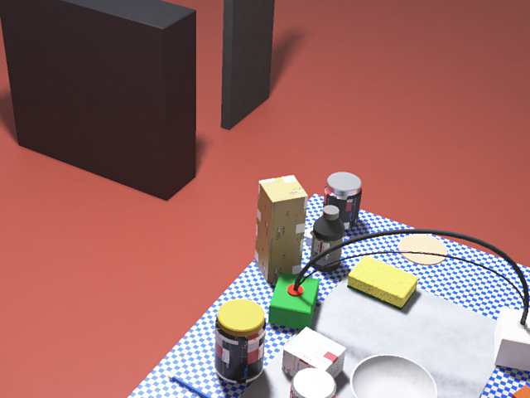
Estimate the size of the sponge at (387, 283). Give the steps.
Physical span ≈ 11.7 cm
Endpoints: (353, 269), (412, 294)
Span in pixels = sqrt((412 - 353)^2 + (294 - 269)^2) = 64 px
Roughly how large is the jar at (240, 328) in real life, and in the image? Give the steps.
Physical span ≈ 13.5 cm
Endpoints: (237, 382), (242, 299)
Span in pixels = sqrt((242 - 237)^2 + (382 - 299)^2) = 83 px
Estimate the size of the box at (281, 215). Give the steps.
Physical span ≈ 19.3 cm
Endpoints: (278, 277), (284, 176)
Span in pixels = sqrt((284 - 278)^2 + (277 - 176)^2) = 101 px
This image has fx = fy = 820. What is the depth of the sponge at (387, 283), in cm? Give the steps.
Depth = focal length * physical span / span in pixels = 820 * 11.7 / 64 = 149.9 cm
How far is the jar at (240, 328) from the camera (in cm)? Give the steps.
Depth = focal length * physical span / span in pixels = 820 * 13.5 / 83 = 133.4 cm
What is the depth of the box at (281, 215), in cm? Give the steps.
Depth = focal length * physical span / span in pixels = 820 * 19.3 / 101 = 156.7 cm
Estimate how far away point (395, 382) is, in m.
1.350
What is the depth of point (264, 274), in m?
1.551
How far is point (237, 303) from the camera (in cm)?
131.6
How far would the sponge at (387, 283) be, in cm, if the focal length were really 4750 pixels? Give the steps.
Depth = focal length * physical span / span in pixels = 4750 * 11.7 / 64 = 868.4 cm
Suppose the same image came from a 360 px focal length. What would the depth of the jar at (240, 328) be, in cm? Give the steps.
Depth = focal length * physical span / span in pixels = 360 * 13.5 / 83 = 58.6 cm
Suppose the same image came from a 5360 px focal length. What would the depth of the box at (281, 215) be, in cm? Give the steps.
Depth = focal length * physical span / span in pixels = 5360 * 19.3 / 101 = 1024.2 cm
